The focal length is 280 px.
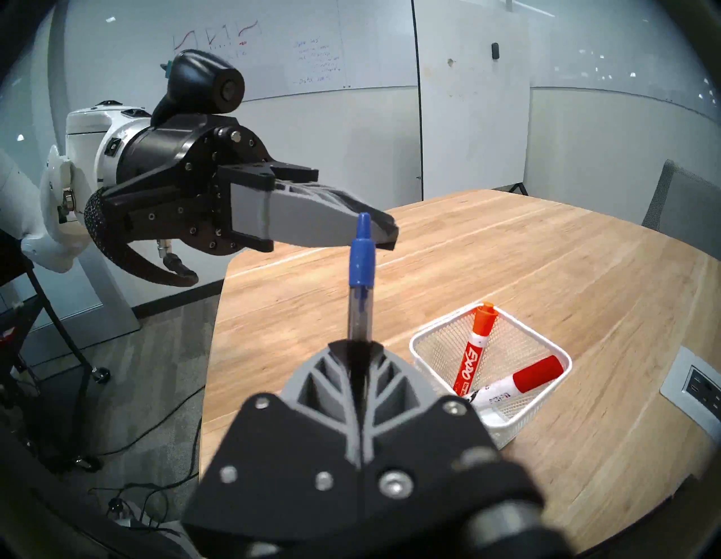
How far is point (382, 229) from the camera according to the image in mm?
129

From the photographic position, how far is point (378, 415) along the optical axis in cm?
7.2

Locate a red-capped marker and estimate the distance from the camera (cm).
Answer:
[526, 379], 19.5 cm

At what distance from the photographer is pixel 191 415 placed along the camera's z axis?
3.576 feet

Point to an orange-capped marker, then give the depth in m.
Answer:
(477, 344), 0.239 m

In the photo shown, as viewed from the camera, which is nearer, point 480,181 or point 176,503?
point 176,503

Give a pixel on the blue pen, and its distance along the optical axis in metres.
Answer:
(361,281), 0.112 metres

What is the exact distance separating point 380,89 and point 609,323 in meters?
2.075

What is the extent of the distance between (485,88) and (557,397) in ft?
7.978

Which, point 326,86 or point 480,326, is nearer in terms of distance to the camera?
point 480,326

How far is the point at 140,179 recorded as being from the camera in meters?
0.107

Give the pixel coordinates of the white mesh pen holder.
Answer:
[511, 433]

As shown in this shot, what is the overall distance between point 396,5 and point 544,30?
54.87 inches

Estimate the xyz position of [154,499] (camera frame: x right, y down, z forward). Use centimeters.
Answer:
(-73.7, 82.9, 75.6)

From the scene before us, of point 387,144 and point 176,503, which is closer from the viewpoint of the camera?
point 176,503

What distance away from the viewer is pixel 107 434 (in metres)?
0.980

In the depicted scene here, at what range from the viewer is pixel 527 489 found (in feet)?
0.137

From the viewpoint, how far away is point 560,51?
180.4 cm

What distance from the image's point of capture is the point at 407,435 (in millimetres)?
61

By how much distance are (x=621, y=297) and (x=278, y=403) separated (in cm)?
55.5

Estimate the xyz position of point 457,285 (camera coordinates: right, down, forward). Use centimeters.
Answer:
(17.5, 2.3, 47.1)
